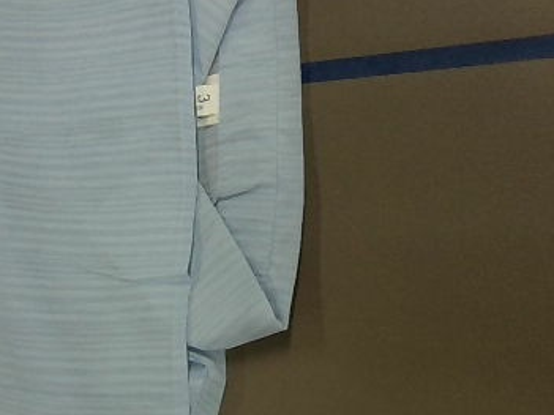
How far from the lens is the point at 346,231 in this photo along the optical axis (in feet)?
1.054

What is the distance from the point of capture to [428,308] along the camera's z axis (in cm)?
30.3

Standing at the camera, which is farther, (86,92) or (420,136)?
(86,92)

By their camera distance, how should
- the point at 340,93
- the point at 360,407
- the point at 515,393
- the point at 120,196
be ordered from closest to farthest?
the point at 515,393
the point at 360,407
the point at 340,93
the point at 120,196

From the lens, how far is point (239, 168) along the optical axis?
34.1cm

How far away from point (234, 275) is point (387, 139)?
0.092m

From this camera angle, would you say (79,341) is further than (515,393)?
Yes

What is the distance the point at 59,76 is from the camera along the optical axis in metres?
0.385

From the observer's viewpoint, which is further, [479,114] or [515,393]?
[479,114]

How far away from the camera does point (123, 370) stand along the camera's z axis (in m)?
0.342

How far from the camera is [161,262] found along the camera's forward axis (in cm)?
34.5

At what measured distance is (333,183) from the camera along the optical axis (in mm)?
328

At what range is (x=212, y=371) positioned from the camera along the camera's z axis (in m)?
0.330

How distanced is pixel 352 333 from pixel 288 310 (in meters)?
0.030

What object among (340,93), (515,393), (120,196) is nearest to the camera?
(515,393)

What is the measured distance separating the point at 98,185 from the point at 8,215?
0.054 metres

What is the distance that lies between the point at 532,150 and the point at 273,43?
0.422ft

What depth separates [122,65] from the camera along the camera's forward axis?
37.3 cm

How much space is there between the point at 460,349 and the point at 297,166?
0.108m

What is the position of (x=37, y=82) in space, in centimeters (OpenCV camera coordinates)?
(-12.5, -6.5, 38.9)

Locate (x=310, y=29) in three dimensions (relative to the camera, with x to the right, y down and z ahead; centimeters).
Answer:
(1.6, -8.3, 34.5)

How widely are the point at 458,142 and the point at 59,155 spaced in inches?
7.87

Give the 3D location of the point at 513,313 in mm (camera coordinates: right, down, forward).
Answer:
(96, 43, 291)
